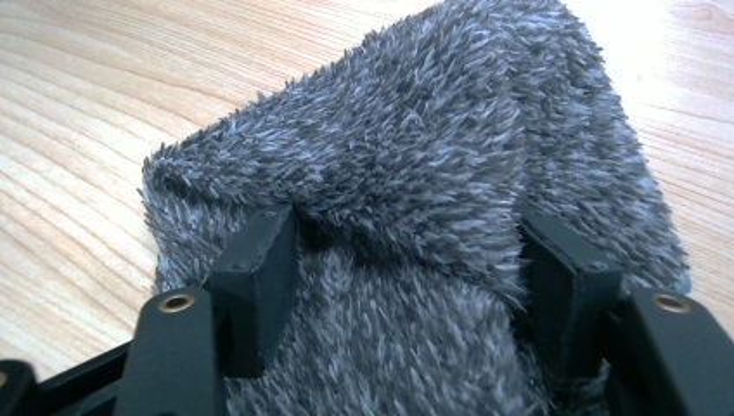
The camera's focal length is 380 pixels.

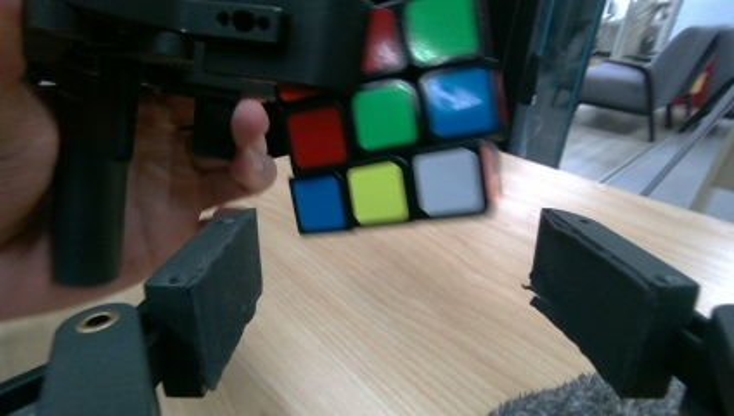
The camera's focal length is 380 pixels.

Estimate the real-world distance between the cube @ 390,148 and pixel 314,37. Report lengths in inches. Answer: 1.0 inches.
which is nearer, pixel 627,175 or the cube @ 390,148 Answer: The cube @ 390,148.
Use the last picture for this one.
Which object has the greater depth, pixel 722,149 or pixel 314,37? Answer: Pixel 722,149.
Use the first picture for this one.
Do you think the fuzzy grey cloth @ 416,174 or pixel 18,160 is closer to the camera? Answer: The fuzzy grey cloth @ 416,174.
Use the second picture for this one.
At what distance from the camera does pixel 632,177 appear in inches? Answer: 79.7 inches.
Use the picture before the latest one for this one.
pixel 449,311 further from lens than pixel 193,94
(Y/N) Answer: N.
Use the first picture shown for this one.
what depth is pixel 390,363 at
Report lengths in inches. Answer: 3.1 inches.
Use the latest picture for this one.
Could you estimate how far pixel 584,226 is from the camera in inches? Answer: 4.0 inches.
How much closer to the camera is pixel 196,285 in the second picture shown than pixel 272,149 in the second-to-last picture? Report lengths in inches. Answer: 0.8 inches.
